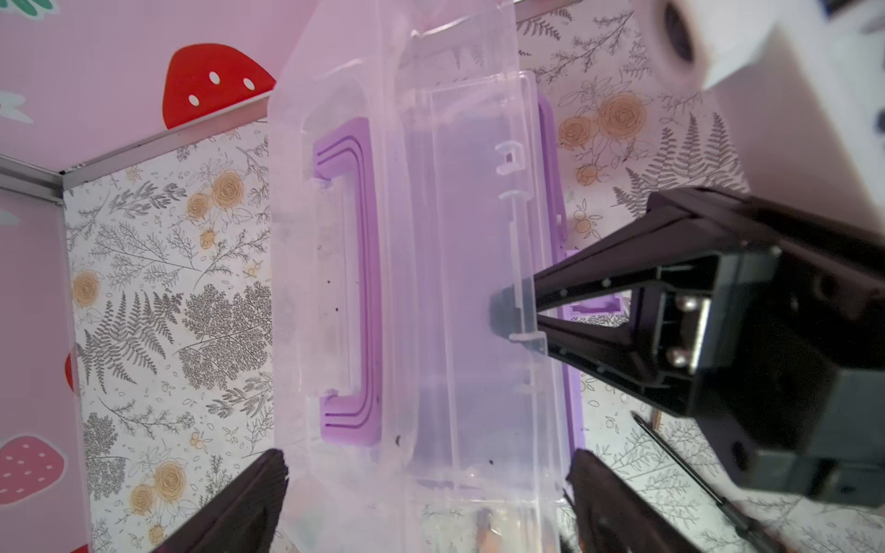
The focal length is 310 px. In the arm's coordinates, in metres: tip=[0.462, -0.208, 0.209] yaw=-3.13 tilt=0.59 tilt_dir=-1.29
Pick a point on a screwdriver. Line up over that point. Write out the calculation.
Screwdriver: at (748, 526)
Going straight down, the gripper lands at: (464, 371)
Error right in the image ≈ 0.215 m
Error up in the image ≈ -0.102 m
Image right, in the arm's axes = (cos(yaw), sin(yaw)) = (cos(-3.13), sin(-3.13)) = (-1.000, -0.012)
Image up, in the arm's axes = (-sin(yaw), cos(yaw)) = (0.012, -1.000)
Move = error right × image right + error up × image up = 0.215 × (-1.000, -0.012) + (-0.102) × (0.012, -1.000) = (-0.216, 0.099) m
New position = tip + move = (0.462, -0.208) + (-0.216, 0.099) = (0.246, -0.109) m
Distance to move = √((-0.216)² + 0.099²) = 0.238 m
Lined up to begin with (within 0.02 m)? 0.238 ≥ 0.02, so no
